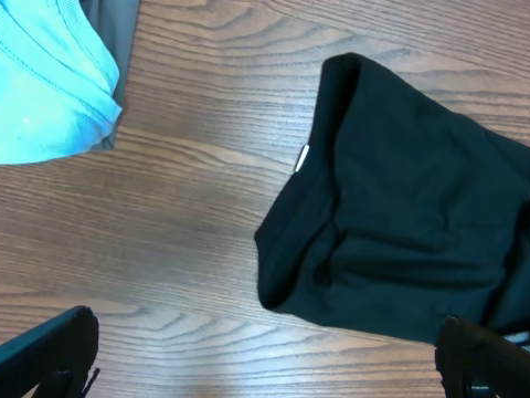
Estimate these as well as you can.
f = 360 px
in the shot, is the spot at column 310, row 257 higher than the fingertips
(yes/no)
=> Yes
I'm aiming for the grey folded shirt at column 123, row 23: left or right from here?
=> left
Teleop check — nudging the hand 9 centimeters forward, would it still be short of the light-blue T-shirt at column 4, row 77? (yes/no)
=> Yes
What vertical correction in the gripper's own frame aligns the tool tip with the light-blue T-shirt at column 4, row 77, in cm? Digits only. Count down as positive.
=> -4.4
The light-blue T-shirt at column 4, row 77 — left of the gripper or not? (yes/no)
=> Yes
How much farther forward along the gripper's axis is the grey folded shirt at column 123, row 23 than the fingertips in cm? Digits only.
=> 24.1
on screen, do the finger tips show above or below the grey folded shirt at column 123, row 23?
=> Below
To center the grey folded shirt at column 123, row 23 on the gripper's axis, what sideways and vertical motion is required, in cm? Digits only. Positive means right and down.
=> [-11.5, -7.3]
